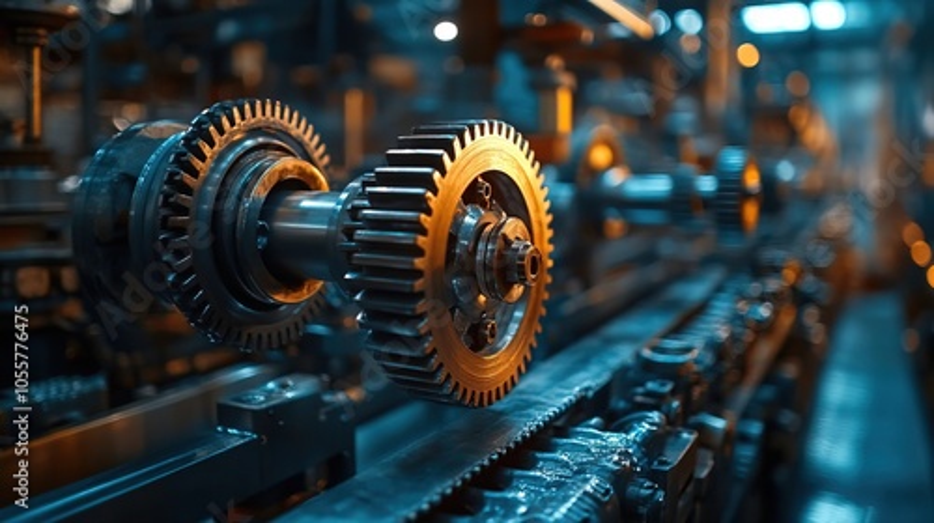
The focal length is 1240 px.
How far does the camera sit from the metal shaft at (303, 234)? Roughly 992 mm
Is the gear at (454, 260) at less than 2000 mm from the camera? Yep
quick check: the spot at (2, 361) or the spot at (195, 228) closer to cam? The spot at (195, 228)
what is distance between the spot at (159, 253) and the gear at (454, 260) Roughly 251 mm
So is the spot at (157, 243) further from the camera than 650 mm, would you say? Yep
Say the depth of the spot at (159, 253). Roughly 1007 mm
